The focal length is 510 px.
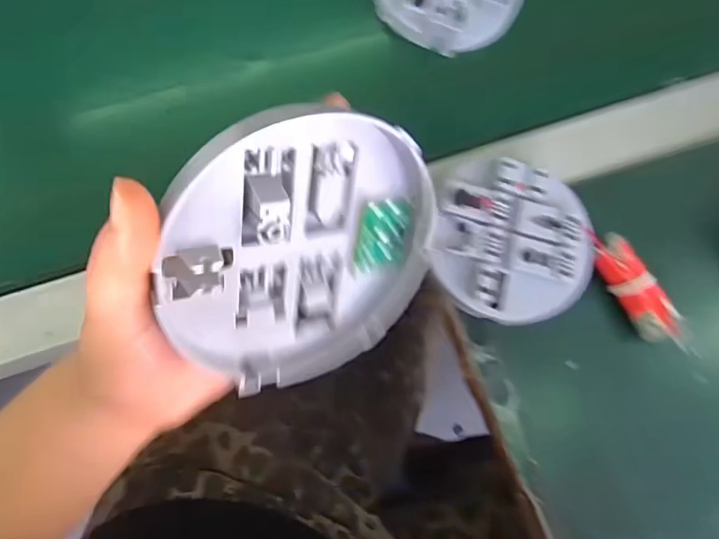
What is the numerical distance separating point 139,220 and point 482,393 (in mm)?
249

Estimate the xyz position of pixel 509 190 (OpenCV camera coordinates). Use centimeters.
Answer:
(9.2, -5.0, 32.6)

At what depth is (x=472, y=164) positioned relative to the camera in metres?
0.330

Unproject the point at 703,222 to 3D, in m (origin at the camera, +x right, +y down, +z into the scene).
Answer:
(0.243, -0.035, 0.392)

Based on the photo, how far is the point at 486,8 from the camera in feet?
1.210

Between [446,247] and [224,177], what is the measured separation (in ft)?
0.618

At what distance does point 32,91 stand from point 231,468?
2.067 feet

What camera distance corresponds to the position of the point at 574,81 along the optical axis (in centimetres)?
93.0

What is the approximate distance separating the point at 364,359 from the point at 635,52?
711mm

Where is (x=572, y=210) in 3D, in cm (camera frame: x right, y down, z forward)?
(13.2, -3.8, 33.4)

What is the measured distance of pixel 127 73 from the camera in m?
0.576

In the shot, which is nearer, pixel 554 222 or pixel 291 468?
pixel 554 222

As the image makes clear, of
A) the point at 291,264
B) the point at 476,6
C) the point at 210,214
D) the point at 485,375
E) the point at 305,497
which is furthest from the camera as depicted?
the point at 305,497

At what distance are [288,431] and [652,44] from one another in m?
0.806

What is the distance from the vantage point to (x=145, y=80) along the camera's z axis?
0.576 m

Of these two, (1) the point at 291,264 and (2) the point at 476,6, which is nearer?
(1) the point at 291,264

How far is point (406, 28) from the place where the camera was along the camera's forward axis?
1.201 feet

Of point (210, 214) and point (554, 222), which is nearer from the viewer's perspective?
point (210, 214)

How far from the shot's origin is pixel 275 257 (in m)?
0.186

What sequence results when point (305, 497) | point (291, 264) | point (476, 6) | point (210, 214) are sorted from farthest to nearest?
point (305, 497) > point (476, 6) > point (291, 264) > point (210, 214)

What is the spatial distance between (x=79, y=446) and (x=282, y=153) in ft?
0.475

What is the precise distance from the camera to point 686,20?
769 mm

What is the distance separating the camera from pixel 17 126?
73.2 centimetres
